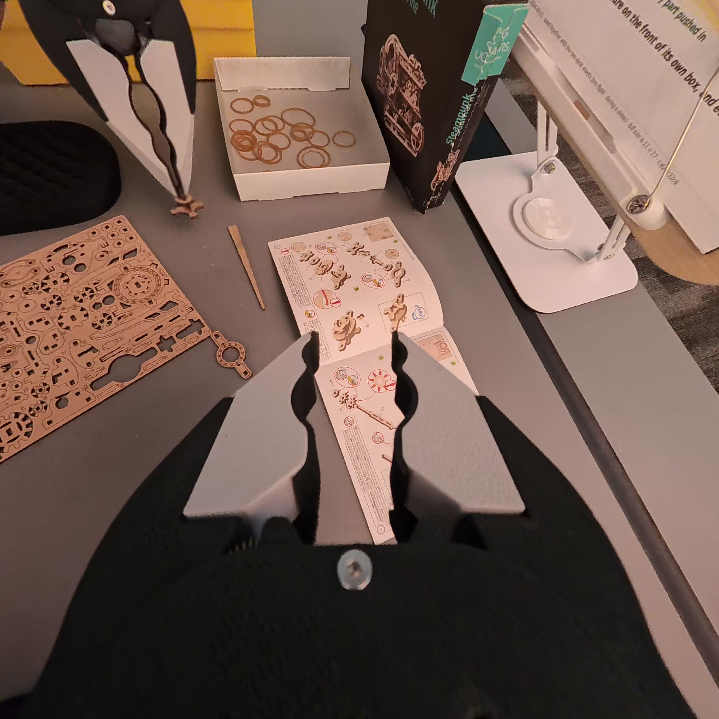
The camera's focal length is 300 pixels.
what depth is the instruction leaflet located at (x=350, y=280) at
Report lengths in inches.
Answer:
Looks like 11.7 inches.
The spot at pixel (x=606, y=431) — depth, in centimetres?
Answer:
The spot at pixel (x=606, y=431) sits about 29.4 centimetres away.
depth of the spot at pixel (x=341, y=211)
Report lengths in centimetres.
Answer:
I'd estimate 34.4 centimetres.
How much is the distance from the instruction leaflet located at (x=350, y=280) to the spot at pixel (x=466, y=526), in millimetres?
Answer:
About 262 millimetres.
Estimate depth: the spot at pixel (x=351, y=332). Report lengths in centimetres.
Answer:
I'd estimate 28.1 centimetres.
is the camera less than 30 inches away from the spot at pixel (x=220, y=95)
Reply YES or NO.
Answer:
YES
